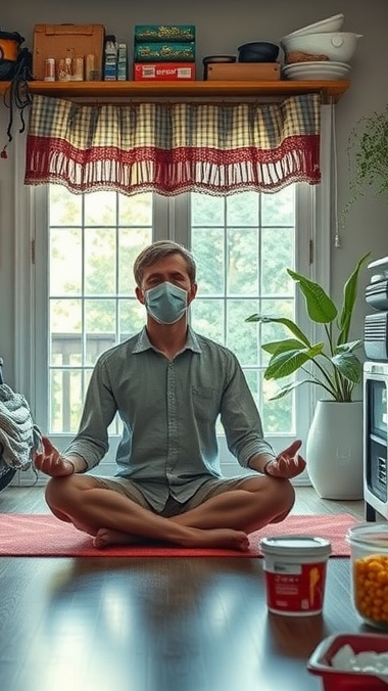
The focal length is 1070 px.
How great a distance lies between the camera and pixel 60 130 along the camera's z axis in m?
5.46

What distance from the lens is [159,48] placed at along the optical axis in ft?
17.6

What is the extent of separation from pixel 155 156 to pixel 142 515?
2.83 metres

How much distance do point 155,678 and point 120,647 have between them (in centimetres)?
19

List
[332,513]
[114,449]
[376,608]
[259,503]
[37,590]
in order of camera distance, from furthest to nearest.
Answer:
1. [114,449]
2. [332,513]
3. [259,503]
4. [37,590]
5. [376,608]

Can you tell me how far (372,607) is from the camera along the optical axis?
1877mm

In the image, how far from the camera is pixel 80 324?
566 cm

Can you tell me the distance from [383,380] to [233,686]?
9.08ft

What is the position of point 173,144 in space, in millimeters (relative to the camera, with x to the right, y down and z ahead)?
(-108, -1035, 5527)

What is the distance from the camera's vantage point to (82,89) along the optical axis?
537 centimetres

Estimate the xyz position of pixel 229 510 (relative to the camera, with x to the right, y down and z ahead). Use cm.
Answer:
(10, 48, 315)

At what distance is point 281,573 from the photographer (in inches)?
79.5

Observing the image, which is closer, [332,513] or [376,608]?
[376,608]

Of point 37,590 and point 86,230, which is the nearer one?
point 37,590

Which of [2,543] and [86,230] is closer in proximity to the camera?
[2,543]

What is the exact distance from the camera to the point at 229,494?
125 inches

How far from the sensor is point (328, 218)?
561cm

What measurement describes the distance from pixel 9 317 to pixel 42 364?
0.30 meters

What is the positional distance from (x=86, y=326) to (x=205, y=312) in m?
0.64

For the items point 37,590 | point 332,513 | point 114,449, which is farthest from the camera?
point 114,449

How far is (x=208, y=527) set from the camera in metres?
3.17

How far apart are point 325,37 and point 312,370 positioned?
5.55 feet

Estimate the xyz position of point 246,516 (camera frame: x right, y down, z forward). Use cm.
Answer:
(15, 50, 314)
